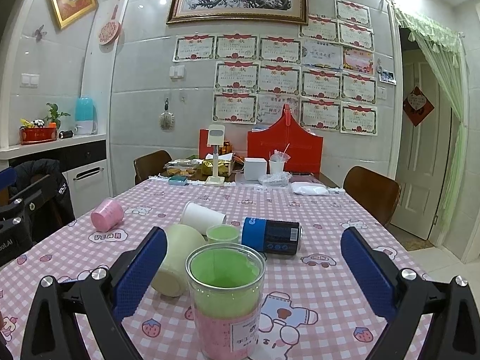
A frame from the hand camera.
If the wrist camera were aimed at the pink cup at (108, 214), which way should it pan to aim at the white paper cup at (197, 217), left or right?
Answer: right
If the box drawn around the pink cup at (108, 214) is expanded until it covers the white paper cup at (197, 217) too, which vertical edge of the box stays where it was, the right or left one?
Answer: left
